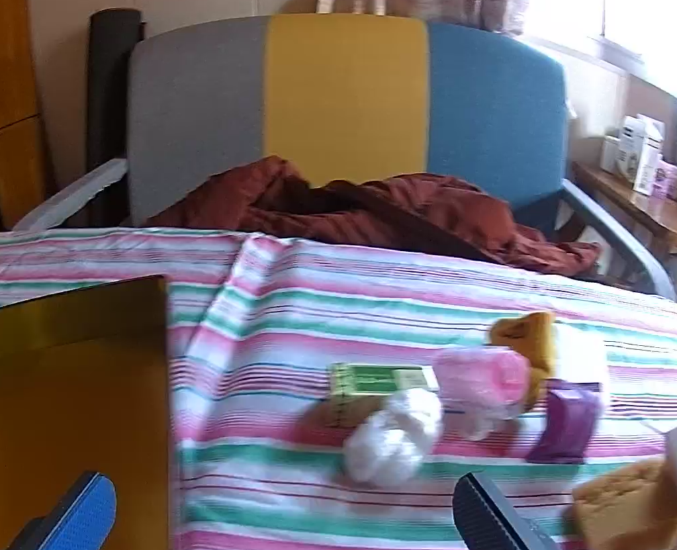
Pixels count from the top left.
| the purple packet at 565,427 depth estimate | 23.7 cm |
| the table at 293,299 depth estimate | 38.7 cm |
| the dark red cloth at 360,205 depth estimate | 60.3 cm |
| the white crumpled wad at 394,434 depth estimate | 22.3 cm |
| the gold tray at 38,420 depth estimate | 23.5 cm |
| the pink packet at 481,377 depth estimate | 24.4 cm |
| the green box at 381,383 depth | 25.9 cm |
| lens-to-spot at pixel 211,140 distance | 95.8 cm |
